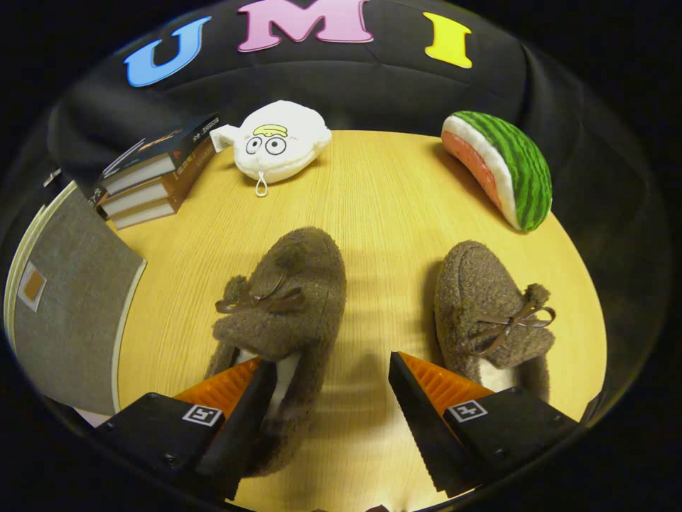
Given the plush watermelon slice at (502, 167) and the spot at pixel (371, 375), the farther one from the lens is the plush watermelon slice at (502, 167).
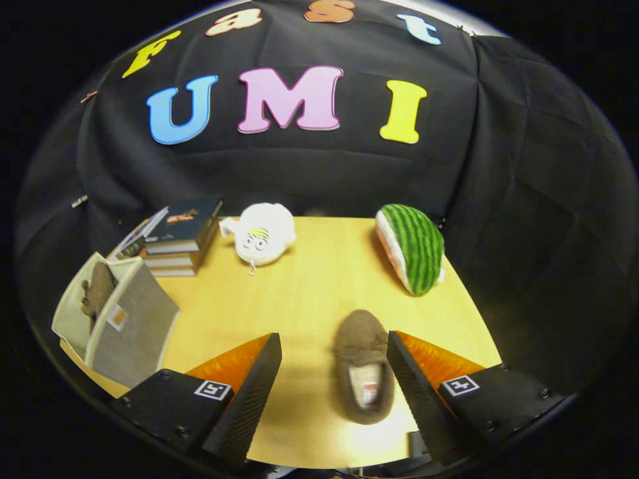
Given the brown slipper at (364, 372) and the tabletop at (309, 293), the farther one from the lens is the tabletop.
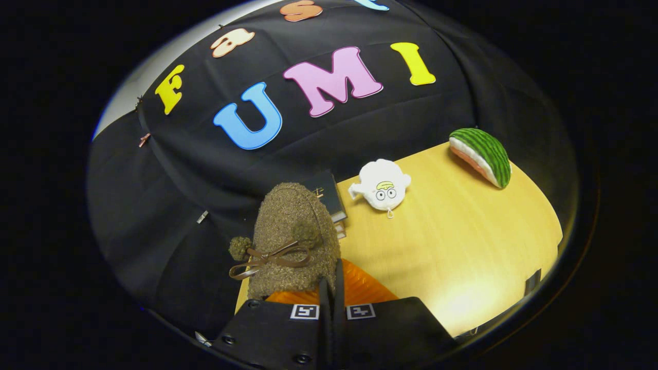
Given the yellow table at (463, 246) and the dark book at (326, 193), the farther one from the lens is the dark book.
